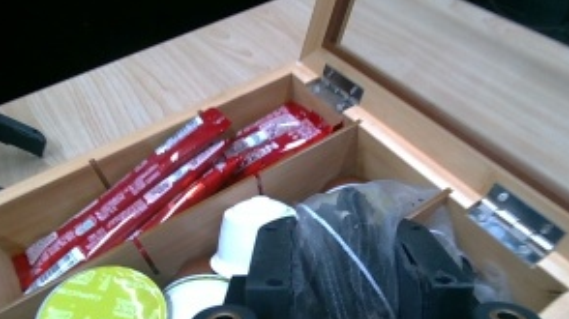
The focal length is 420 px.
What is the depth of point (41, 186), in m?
0.23
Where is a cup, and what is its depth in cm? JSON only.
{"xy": [256, 211], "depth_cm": 20.7}
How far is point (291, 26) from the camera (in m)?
0.47
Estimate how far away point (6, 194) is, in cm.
22.7
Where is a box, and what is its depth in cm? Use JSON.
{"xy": [461, 134], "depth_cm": 21.3}
